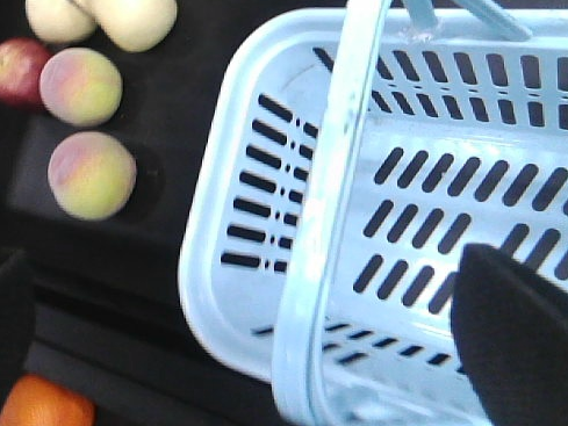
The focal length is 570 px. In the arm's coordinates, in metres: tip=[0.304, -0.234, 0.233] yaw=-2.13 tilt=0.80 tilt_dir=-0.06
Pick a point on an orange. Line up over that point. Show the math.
Orange: at (45, 410)
Where the gripper would land: (439, 310)
Error right in the image ≈ -0.304 m
Error up in the image ≈ -0.074 m
Image right, in the arm's axes = (cos(yaw), sin(yaw)) = (cos(-2.13), sin(-2.13)) = (-0.531, -0.848)
Image up, in the arm's axes = (-sin(yaw), cos(yaw)) = (0.848, -0.531)
Move = error right * image right + error up * image up = -0.304 * (-0.531, -0.848) + (-0.074) * (0.848, -0.531) = (0.099, 0.297) m
New position = tip + move = (0.304, -0.234) + (0.099, 0.297) = (0.403, 0.063) m
Distance to move = sqrt(0.099^2 + 0.297^2) = 0.313 m
Already lined up (within 0.02 m)? 0.313 >= 0.02, so no
